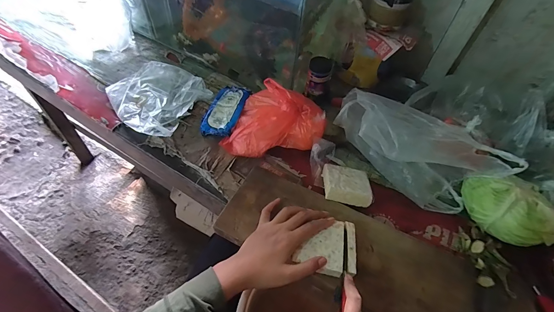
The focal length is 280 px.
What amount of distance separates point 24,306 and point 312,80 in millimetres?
835

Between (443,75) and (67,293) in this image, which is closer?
(443,75)

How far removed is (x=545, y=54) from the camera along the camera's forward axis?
2.103ft

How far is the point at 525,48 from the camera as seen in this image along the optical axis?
656 mm

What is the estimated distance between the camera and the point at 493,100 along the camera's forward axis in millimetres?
684

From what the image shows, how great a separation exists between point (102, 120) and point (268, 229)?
478 mm

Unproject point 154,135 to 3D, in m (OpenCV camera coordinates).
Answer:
(-0.272, -0.046, 0.614)

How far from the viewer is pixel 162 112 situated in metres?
0.643

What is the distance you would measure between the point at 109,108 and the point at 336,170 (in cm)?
55.6

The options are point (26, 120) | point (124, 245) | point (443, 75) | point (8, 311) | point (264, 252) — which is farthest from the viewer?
point (26, 120)

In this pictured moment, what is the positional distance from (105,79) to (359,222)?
2.390 feet

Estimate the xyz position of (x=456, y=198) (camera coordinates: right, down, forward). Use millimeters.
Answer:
(356, 84, 548)

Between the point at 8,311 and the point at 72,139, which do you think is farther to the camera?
the point at 72,139

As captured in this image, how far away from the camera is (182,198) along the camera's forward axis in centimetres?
100.7

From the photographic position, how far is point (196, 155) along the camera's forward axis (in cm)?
59.6

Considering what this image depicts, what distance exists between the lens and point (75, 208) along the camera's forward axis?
3.987 ft

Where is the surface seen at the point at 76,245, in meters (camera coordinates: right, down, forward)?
(-0.814, 0.364, 1.123)

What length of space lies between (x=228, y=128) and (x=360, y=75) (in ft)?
1.341

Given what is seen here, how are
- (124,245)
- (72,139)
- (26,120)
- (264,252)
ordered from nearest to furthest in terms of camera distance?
(264,252) < (124,245) < (72,139) < (26,120)

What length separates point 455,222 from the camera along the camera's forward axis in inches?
21.05

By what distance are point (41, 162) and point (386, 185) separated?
1.659 meters

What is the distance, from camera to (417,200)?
54.7 centimetres

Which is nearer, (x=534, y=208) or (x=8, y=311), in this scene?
(x=534, y=208)
